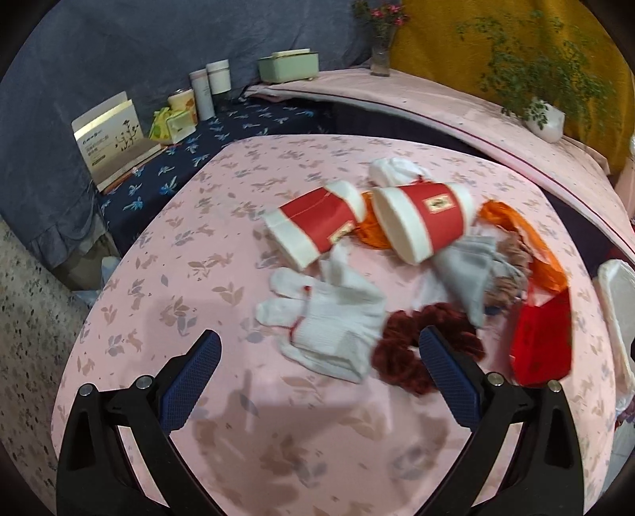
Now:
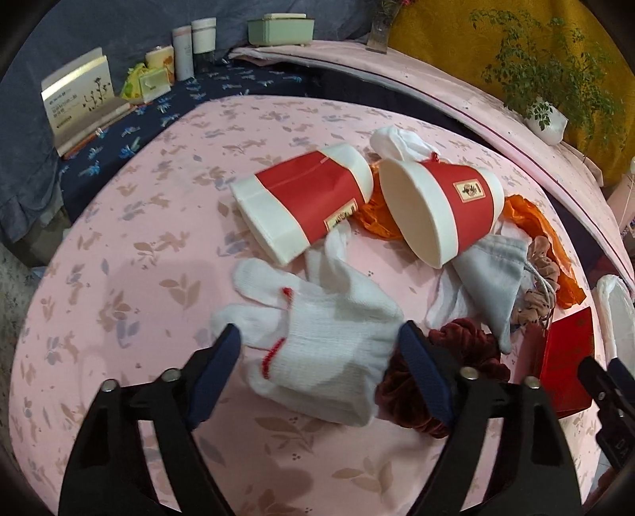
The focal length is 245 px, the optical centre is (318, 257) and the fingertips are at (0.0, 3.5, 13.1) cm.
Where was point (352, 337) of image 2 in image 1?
[351, 315]
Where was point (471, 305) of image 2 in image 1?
[449, 292]
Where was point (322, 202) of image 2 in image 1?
[326, 225]
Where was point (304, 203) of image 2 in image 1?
[315, 227]
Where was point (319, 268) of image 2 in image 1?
[329, 272]
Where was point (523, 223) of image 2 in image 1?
[501, 223]
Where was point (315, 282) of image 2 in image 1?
[327, 282]
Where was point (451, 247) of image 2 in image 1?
[424, 250]
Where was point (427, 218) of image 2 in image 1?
[402, 229]
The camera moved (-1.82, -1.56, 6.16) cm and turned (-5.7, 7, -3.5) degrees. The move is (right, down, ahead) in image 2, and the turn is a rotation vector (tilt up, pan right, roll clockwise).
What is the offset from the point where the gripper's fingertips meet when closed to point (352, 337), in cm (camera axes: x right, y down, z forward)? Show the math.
Same point in image 1: (351, 315)
Lens distortion: small
Corrected for the turn = (351, 315) rotated by (5.7, -7, 3.5) degrees = (318, 290)
Disparity in y = 290 - 337 = -47 px
Pixels from centre = 290 - 257 = 33 px
Depth = (focal length * move down - pixels from centre * move ahead) / disparity = (245 * (-1.56) - 33 * 6.16) / (-47) = (-382.2 - 203.28) / (-47) = -585.48 / (-47) = 12.5 cm
Right of the camera ≈ 1.8 cm
Down from the camera ≈ 4.2 cm
From the fingertips = (right, down, depth) - fingertips = (1.8, 4.2, 12.5) - (0.0, 3.5, 13.1) = (1.8, 0.7, -0.6) cm
Is that point where the fingertips would close? yes
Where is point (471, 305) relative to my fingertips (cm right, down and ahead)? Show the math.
Same point in image 1: (449, 292)
Lens distortion: too large to triangulate
Depth ≈ 14.8 cm
Right of the camera ≈ 11.0 cm
Down from the camera ≈ 3.4 cm
From the fingertips = (right, down, depth) - fingertips = (11.0, 3.4, 14.8) - (0.0, 3.5, 13.1) = (11.0, -0.1, 1.7) cm
Is that point where the fingertips would close? no
